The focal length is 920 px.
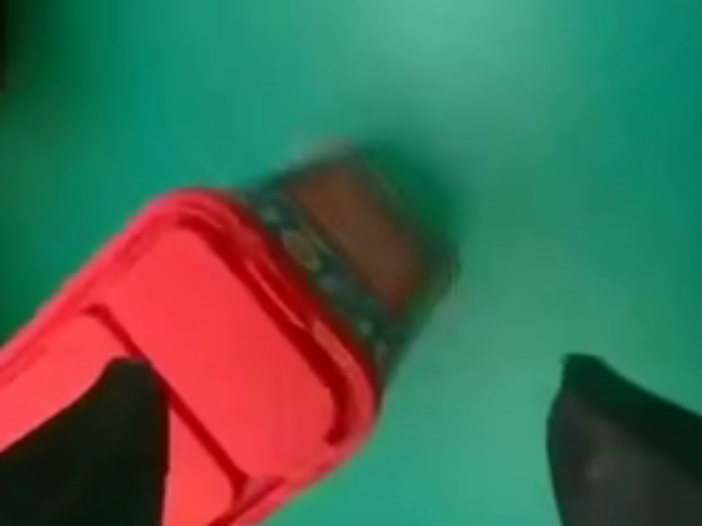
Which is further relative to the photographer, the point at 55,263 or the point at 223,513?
the point at 55,263

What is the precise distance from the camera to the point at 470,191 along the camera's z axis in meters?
0.185

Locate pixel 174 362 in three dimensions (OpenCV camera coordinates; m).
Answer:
(-0.022, 0.013, 0.115)

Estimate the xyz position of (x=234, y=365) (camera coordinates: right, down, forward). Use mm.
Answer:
(-15, 13, 114)

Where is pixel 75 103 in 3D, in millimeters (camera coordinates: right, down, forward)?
(-63, -36, 205)

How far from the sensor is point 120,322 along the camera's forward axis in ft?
0.377

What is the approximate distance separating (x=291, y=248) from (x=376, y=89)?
0.243 feet

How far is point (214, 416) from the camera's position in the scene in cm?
11.6

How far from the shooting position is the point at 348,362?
0.373 feet

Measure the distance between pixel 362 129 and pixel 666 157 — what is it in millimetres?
58

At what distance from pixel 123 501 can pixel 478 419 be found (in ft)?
0.404

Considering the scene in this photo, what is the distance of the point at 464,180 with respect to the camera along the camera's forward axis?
0.606ft

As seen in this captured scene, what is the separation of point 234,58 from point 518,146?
0.201 feet

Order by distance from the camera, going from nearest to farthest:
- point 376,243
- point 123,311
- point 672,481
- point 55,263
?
point 672,481
point 123,311
point 376,243
point 55,263

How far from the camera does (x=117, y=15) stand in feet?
0.647

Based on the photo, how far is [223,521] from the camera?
119 mm

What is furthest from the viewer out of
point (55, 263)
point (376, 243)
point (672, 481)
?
point (55, 263)

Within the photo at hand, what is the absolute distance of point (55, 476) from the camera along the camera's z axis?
0.072 m

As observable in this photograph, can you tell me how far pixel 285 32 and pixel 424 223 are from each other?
48 millimetres

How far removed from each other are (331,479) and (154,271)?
10.7cm

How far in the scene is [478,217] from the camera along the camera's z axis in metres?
0.185

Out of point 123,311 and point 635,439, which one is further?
point 123,311
